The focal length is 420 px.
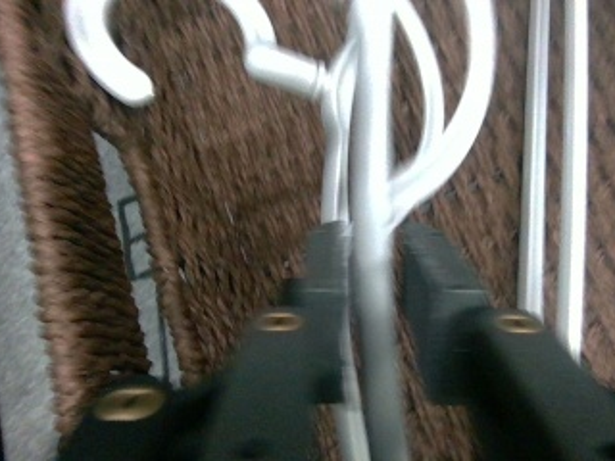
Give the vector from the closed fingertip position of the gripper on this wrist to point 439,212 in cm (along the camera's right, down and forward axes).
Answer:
(4.4, -1.5, 8.0)

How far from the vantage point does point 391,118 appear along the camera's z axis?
0.21 metres

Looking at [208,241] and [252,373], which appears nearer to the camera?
[252,373]

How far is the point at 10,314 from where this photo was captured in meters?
0.92

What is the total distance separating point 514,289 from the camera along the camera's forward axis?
0.583 ft

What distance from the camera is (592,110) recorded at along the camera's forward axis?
0.623 feet

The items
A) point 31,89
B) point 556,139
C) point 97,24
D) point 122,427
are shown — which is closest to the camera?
point 122,427

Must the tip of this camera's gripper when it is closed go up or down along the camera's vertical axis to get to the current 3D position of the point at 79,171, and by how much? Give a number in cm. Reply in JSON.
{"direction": "up", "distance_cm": 2.1}

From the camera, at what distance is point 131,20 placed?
0.803ft

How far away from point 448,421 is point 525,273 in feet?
0.23

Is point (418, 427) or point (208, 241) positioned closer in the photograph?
point (418, 427)

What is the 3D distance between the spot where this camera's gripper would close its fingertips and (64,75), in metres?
0.10

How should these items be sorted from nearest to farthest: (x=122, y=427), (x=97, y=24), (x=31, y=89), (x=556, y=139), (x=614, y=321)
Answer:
(x=122, y=427) < (x=31, y=89) < (x=97, y=24) < (x=614, y=321) < (x=556, y=139)

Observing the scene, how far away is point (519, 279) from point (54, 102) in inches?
7.07

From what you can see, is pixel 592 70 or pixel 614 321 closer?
pixel 614 321

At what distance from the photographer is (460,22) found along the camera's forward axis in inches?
8.38

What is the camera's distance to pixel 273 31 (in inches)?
9.06

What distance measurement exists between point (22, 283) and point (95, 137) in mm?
997

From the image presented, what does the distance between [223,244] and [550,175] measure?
0.516 ft

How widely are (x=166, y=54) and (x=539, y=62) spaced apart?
198 millimetres

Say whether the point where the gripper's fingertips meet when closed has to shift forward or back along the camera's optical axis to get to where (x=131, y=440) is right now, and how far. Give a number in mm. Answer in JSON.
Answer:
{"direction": "back", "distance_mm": 59}

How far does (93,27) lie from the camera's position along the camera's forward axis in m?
0.13

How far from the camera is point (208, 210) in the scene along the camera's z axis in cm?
20.8

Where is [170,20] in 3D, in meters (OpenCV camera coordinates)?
(-0.078, -0.121, 0.242)

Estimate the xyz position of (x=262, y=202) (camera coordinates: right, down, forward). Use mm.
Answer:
(-22, -14, 205)

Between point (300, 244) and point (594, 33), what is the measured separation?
0.18 meters

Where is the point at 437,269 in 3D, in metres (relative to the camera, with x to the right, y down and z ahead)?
(0.027, 0.008, 0.085)
